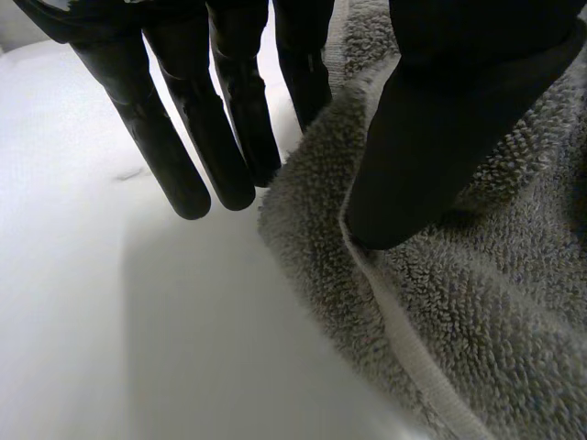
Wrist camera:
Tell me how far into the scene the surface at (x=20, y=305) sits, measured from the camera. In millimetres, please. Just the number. 254
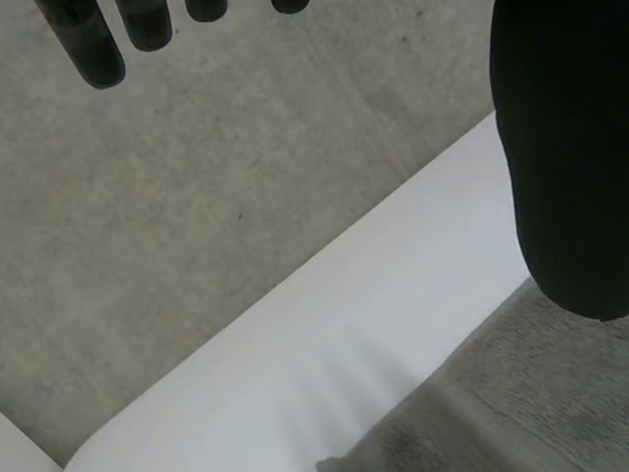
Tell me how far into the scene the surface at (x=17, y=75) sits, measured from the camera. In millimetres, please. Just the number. 555
